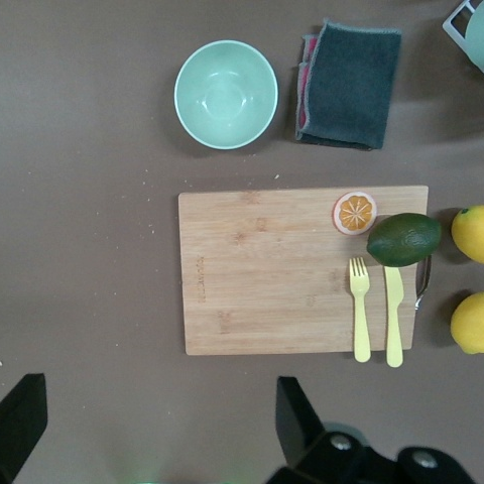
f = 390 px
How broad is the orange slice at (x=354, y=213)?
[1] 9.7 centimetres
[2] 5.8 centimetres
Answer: 2
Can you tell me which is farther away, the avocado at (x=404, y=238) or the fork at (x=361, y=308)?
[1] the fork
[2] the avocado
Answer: 1
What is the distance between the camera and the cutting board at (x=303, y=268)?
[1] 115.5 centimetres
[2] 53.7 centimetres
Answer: 2
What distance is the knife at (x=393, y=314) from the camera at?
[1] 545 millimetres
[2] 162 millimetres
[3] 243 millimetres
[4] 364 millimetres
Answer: 1
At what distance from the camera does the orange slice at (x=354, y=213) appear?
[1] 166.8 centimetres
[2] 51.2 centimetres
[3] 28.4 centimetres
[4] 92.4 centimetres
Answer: 2
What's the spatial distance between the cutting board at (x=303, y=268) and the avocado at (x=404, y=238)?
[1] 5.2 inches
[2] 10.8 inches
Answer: 1
